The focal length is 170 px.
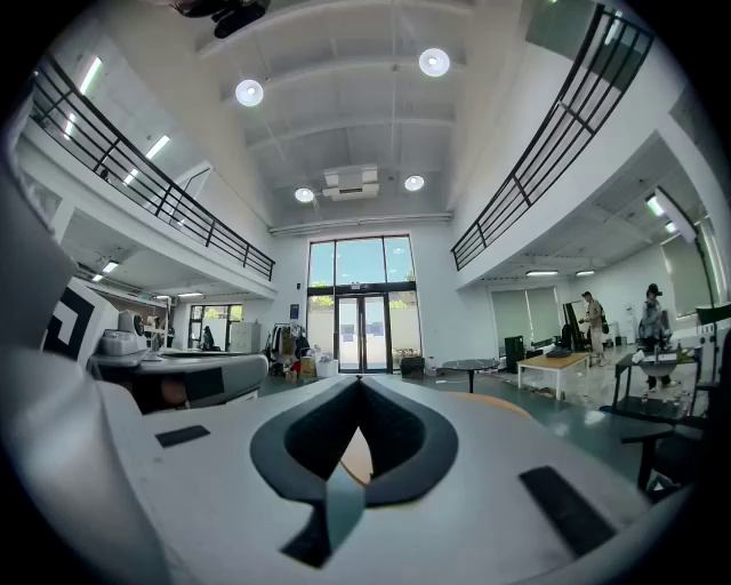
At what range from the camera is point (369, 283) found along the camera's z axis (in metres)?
5.33

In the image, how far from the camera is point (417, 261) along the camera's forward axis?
5125mm

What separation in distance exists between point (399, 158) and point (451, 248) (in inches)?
123.95

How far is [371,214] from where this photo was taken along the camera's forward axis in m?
5.31

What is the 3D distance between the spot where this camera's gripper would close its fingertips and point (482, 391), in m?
4.01

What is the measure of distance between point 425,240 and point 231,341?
23.194ft

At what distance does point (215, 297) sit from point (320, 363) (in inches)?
205.57

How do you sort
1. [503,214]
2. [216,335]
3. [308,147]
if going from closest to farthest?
[503,214] → [308,147] → [216,335]

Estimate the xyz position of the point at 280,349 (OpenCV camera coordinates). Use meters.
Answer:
(-2.216, 1.548, 4.379)

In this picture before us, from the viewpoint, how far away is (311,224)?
523.6 centimetres

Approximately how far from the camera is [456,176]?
3.83 meters

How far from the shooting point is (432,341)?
14.889 ft

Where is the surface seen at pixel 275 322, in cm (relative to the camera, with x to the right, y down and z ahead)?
(-266.9, 93.7, 505.3)

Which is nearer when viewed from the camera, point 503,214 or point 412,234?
point 503,214

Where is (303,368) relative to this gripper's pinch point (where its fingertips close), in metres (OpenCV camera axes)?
(-1.402, 1.798, 3.801)

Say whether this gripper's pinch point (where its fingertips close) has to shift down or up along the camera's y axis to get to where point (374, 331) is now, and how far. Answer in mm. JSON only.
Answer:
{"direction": "down", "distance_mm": 1106}

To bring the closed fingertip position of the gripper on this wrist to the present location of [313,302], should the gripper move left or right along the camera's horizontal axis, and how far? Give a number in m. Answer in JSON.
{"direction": "left", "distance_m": 1.502}

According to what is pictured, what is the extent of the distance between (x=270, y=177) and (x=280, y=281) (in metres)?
3.30

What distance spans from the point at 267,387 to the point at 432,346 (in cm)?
435.1

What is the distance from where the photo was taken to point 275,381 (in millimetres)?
3961

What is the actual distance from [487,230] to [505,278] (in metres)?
2.50

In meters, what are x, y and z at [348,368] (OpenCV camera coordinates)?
(-0.351, 2.229, 4.829)

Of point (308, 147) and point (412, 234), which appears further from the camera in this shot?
point (412, 234)

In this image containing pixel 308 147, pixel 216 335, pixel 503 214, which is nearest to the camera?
pixel 503 214

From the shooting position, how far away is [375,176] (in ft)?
13.13

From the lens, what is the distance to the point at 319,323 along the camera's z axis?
5.19m
